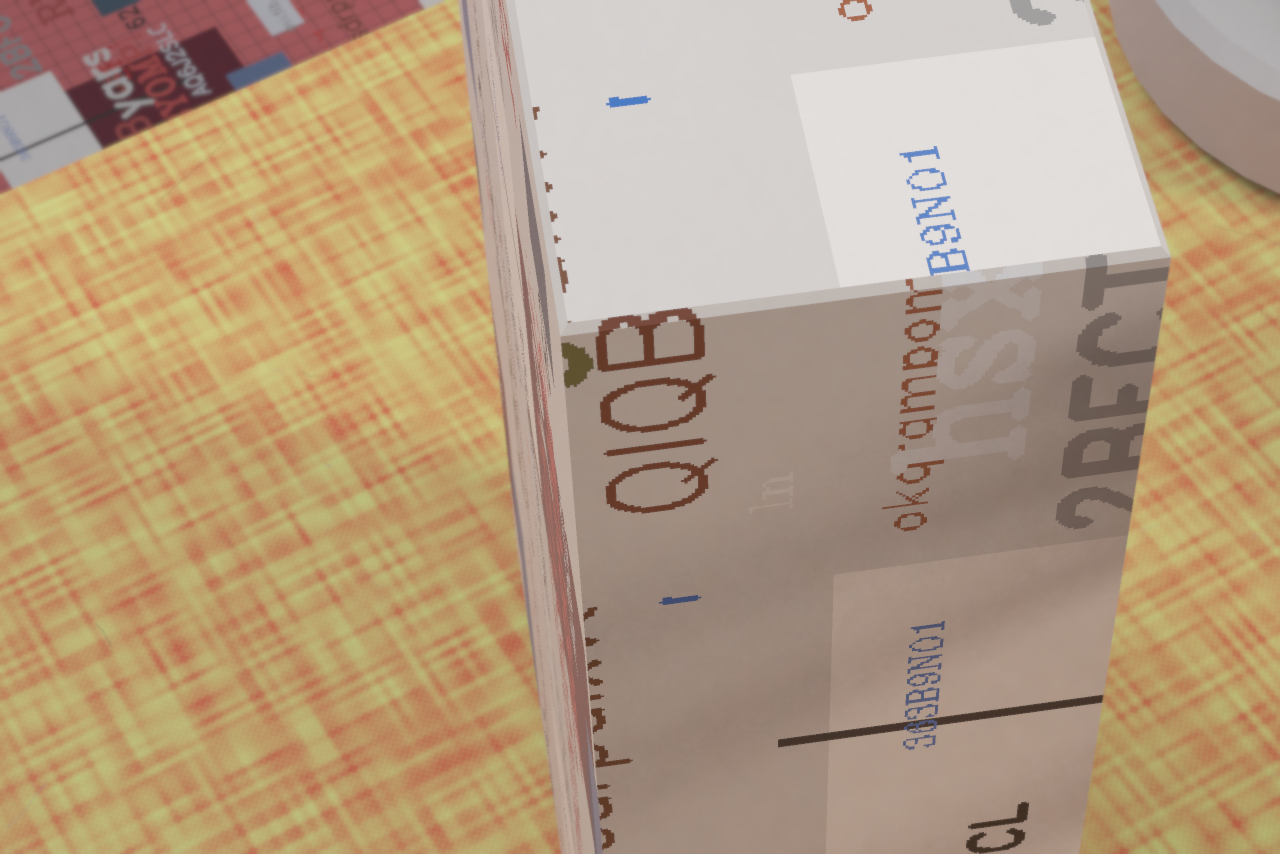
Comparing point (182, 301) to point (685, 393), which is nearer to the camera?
point (685, 393)

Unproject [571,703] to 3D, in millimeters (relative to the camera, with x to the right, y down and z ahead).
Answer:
(-9, 35, 406)

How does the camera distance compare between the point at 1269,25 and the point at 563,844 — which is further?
the point at 1269,25

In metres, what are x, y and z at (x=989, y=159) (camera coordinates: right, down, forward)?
(0.032, -0.025, 0.297)

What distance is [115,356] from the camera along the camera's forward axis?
0.68m

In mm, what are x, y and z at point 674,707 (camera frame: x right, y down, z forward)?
(4, 29, 338)

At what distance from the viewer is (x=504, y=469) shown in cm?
66.3

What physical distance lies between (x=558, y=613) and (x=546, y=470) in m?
0.04

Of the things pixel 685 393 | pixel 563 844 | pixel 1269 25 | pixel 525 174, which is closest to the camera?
pixel 685 393

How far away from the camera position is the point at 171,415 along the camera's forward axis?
674 millimetres

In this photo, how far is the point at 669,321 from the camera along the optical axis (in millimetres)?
287

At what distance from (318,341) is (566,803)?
0.659 feet

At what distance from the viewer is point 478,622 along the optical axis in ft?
2.10

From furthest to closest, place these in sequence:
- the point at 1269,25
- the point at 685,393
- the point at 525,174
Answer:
the point at 1269,25
the point at 525,174
the point at 685,393

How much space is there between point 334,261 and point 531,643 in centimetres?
11.3

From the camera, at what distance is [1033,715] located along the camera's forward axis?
1.147ft

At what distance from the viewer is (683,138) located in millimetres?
300

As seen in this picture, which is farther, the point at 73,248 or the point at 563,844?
the point at 73,248

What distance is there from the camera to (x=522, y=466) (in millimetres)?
506

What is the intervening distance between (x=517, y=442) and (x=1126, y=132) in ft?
0.76

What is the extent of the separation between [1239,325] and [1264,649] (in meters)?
0.08

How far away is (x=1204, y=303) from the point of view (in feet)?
2.24

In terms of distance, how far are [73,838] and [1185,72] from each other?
0.29m
